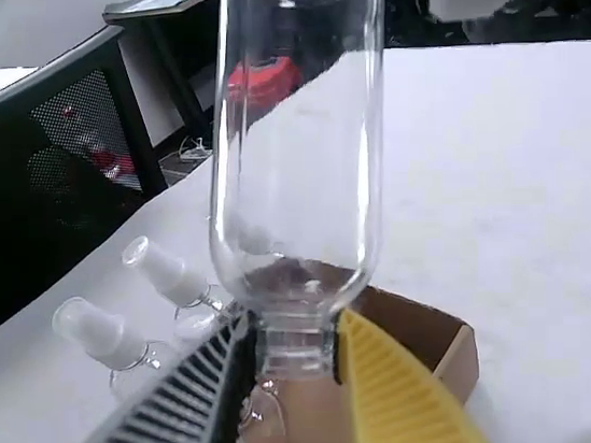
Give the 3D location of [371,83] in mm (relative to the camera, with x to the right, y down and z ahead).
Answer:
(19, -34, 120)

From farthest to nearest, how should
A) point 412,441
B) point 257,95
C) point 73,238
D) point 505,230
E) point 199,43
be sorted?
point 199,43 → point 73,238 → point 505,230 → point 257,95 → point 412,441

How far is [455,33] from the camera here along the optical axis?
160.6 cm

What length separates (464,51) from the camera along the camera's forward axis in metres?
0.641

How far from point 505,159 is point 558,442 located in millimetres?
262

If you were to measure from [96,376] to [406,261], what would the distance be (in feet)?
0.872

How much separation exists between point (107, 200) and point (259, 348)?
1.945 feet

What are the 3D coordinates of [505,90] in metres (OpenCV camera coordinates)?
(0.231, -0.144, 0.531)

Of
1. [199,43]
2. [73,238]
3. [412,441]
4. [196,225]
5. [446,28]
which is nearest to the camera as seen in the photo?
[412,441]

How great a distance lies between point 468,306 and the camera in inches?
13.04

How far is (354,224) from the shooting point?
4.59 inches

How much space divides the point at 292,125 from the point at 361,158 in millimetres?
19

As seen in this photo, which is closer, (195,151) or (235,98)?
(235,98)

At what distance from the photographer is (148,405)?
90mm

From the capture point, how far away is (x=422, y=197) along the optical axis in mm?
437

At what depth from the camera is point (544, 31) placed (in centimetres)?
176.2

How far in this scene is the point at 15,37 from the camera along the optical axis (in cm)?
188.5

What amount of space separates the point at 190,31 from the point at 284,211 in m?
2.133

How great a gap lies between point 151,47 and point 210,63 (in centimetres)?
27.9

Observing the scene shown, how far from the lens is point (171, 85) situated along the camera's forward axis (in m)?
2.032

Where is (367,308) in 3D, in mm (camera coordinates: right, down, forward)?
(47, 57, 318)

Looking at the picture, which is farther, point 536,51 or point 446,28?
point 446,28

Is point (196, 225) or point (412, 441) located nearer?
point (412, 441)
